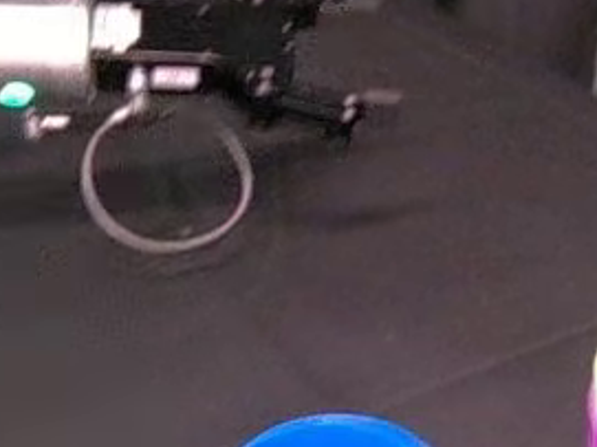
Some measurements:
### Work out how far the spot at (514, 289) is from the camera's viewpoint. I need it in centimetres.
44.9 centimetres

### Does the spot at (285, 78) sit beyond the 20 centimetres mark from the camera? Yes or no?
Yes

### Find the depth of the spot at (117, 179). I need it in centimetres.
57.1 centimetres

